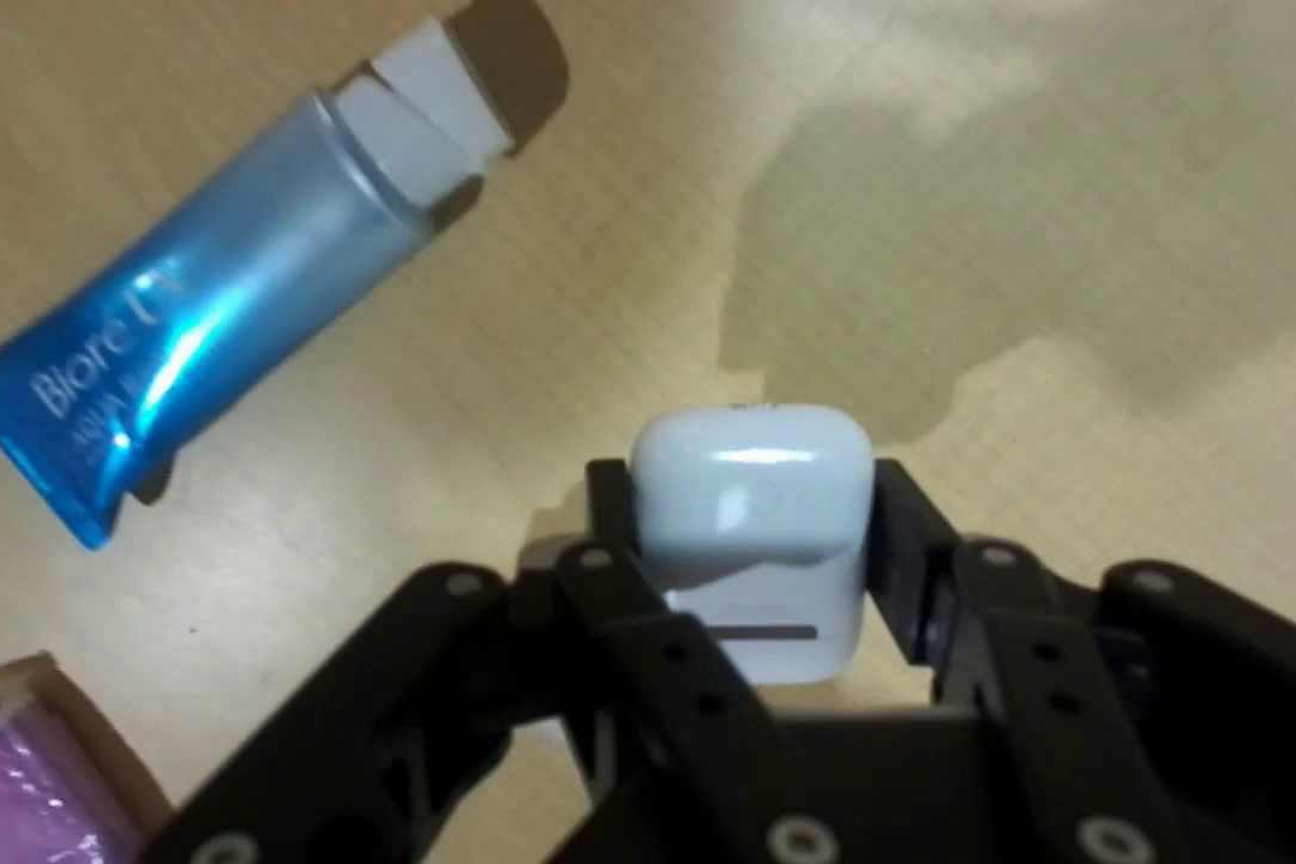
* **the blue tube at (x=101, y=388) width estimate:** 4.0 centimetres
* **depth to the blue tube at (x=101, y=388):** 20.8 centimetres
